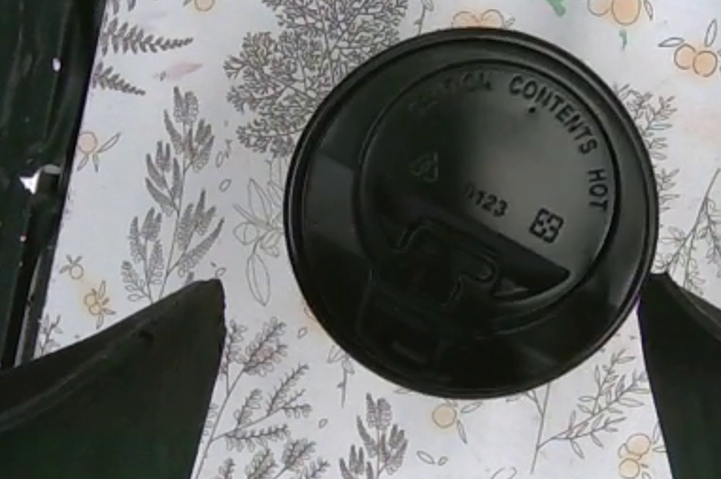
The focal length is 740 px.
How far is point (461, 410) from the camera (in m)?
0.294
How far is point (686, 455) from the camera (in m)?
0.124
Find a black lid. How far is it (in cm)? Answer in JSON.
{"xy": [472, 180], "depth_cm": 16.8}
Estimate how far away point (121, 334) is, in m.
0.111
